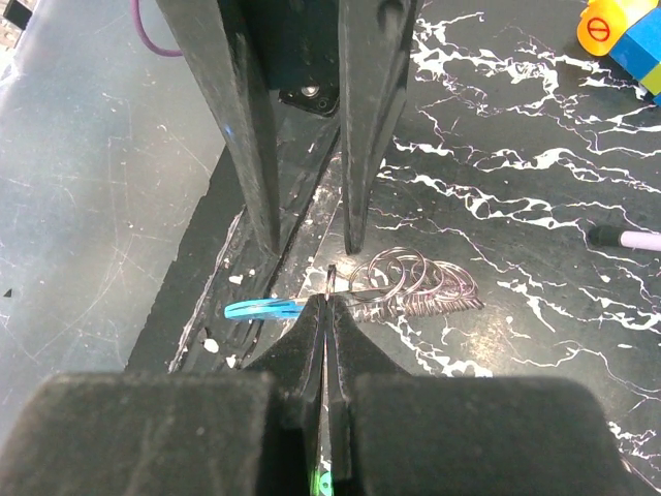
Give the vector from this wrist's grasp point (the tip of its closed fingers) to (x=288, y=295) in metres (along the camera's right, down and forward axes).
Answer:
(-0.044, 0.026, 0.285)

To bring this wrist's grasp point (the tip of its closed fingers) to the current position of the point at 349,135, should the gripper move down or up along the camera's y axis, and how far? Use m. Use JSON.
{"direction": "up", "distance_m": 0.057}

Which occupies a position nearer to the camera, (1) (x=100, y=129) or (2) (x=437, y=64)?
(2) (x=437, y=64)

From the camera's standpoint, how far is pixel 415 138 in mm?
418

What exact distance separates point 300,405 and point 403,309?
36.2 centimetres

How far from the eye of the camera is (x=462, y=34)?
423 millimetres

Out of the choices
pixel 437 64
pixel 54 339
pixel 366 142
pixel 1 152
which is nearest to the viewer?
pixel 366 142

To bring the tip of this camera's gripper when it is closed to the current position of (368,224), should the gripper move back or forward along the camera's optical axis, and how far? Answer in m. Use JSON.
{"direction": "forward", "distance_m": 0.267}

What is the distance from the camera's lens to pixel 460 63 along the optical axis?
1.375ft

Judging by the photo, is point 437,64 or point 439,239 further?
point 437,64

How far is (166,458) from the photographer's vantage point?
0.098 feet

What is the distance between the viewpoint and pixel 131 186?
492 mm

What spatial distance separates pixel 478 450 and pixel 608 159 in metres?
0.435

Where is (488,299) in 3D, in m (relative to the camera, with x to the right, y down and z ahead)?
(0.148, 0.044, 0.379)

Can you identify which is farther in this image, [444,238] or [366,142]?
[444,238]

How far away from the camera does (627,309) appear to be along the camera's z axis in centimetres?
35.2

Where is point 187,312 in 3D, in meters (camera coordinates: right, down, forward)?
(-0.159, 0.067, 0.449)

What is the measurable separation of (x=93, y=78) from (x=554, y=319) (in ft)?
2.032

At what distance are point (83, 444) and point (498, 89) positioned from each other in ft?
1.498

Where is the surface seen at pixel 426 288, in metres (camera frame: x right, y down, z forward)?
(0.092, 0.035, 0.391)

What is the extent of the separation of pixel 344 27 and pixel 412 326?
12.46 inches

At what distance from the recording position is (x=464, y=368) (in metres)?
0.375

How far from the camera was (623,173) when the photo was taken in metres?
0.368

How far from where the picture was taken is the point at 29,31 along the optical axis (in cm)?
57.6

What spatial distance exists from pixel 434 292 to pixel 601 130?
0.219m

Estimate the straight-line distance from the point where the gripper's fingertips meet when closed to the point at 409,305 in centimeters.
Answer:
25.9

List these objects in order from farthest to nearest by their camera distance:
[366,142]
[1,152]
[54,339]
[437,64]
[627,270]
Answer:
[1,152]
[54,339]
[437,64]
[627,270]
[366,142]
